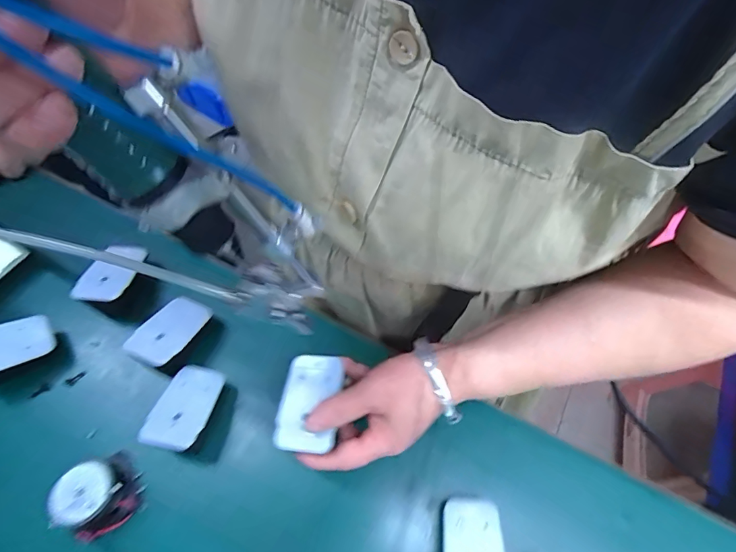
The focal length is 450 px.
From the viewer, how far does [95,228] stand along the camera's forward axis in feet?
1.71

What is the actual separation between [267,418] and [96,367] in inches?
6.52

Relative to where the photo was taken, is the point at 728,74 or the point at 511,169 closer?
the point at 728,74

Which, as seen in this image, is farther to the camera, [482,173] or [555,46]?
[482,173]

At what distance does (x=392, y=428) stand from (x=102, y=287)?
309mm

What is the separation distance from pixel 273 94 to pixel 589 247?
0.571 feet

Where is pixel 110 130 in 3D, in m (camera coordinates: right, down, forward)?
(-0.100, -0.057, 0.180)

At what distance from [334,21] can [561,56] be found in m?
0.10

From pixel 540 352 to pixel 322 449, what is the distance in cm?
16.5

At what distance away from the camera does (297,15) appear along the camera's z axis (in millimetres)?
202

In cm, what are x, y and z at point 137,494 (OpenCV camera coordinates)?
(-18.9, 17.9, 37.9)

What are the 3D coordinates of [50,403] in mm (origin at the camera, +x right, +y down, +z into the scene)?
(-284, 114, 418)

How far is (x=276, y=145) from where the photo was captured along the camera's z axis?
254mm

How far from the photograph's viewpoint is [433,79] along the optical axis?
18.8 centimetres

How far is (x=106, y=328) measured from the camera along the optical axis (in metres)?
0.46

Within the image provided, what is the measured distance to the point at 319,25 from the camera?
0.668ft

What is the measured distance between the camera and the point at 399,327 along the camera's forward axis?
381 mm

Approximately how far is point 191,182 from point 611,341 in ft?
0.81

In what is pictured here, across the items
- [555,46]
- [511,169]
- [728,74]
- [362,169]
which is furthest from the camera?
[362,169]

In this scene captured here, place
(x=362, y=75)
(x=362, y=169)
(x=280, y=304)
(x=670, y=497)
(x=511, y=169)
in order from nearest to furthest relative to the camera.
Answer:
(x=511, y=169), (x=362, y=75), (x=362, y=169), (x=280, y=304), (x=670, y=497)

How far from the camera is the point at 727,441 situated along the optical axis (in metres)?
0.61

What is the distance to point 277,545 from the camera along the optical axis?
15.17 inches

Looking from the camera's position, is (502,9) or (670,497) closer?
(502,9)
